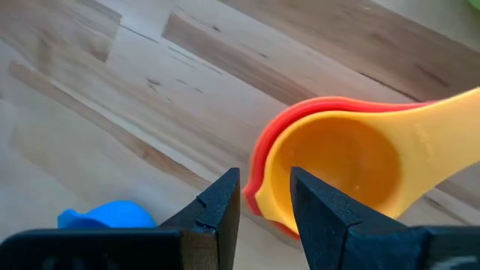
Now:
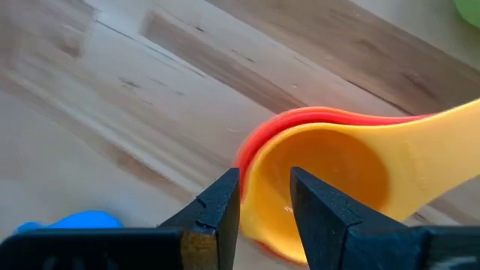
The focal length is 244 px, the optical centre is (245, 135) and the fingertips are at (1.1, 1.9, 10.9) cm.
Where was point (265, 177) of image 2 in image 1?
[281, 162]
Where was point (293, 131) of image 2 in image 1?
[306, 120]
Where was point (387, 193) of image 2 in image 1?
[398, 176]
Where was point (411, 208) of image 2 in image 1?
[420, 192]
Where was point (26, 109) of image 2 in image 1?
[63, 110]
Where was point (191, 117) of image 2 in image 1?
[210, 112]
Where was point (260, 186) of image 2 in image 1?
[276, 173]
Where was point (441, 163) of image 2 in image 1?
[448, 145]
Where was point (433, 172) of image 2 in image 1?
[440, 153]
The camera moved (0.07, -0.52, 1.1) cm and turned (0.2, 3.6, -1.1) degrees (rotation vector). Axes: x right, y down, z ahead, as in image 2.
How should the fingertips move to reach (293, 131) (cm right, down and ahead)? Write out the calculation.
Match in image 1: (306, 120)
Lens distortion: small
Corrected for the turn = (306, 120) rotated by (-0.2, -3.6, 1.1) degrees = (290, 122)
Disparity in y = 122 - 131 = -9 px, too small to triangulate
Estimated depth ≈ 11.8 cm
Right of the camera = (x - centre x) · depth / focal length = (293 - 245) · 11.8 / 244 = 2.3 cm
Down from the camera = (y - centre y) · depth / focal length = (131 - 135) · 11.8 / 244 = -0.2 cm
Offset = (right, down, depth) - fingertips = (2.3, -0.2, 11.8) - (1.1, 1.9, 10.9) = (1.2, -2.1, 0.9) cm
Between the fingers? no
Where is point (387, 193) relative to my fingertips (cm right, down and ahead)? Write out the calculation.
Match in image 1: (398, 176)
Lens distortion: small
Corrected for the turn = (398, 176) rotated by (-0.2, -3.6, 1.1) degrees = (377, 178)
Disparity in y = 178 - 193 = -15 px
Pixels from centre = 178 - 135 = 43 px
Depth = (focal length · move down - pixels from centre · move ahead) / disparity = (244 · (-0.52) - 43 · 1.1) / (-15) = (-126.88 - 47.3) / (-15) = -174.18 / (-15) = 11.6 cm
Right of the camera = (x - centre x) · depth / focal length = (387 - 245) · 11.6 / 244 = 6.8 cm
Down from the camera = (y - centre y) · depth / focal length = (193 - 135) · 11.6 / 244 = 2.8 cm
Offset = (right, down, depth) - fingertips = (6.8, 2.8, 11.6) - (1.1, 1.9, 10.9) = (5.7, 0.9, 0.7) cm
Between the fingers? no
